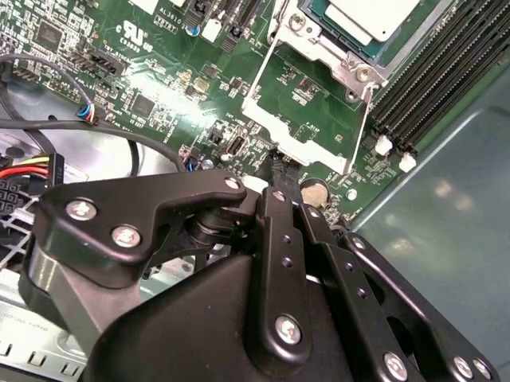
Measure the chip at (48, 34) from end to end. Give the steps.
Real span ≈ 1.2 cm
Edges: (44, 47), (52, 26)
Span in the image = √((52 − 44)² + (47 − 26)²) = 22 px
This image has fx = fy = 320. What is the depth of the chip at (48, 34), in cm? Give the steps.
Distance from the camera = focal length × real span ÷ span in the image = 320 × 1.2 ÷ 22 = 17.5 cm
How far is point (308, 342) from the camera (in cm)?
6.5
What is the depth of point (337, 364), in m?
0.07
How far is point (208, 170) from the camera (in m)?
0.12
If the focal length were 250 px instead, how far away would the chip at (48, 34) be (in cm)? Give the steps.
Distance from the camera = focal length × real span ÷ span in the image = 250 × 1.2 ÷ 22 = 13.6 cm
